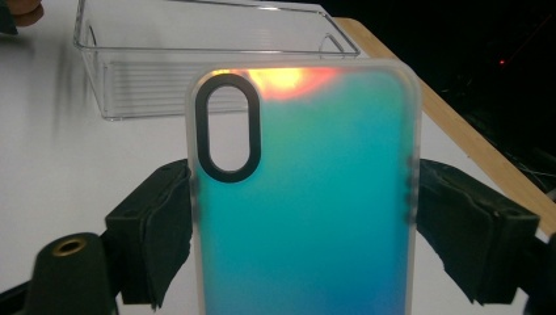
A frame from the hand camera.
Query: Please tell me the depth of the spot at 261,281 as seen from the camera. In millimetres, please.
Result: 84
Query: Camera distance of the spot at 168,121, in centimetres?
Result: 27.6
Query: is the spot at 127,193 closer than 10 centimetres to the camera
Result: No.
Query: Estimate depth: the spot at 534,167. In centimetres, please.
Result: 152.1
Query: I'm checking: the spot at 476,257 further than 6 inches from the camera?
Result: No.
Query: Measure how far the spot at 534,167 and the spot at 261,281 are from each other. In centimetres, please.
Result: 199.6
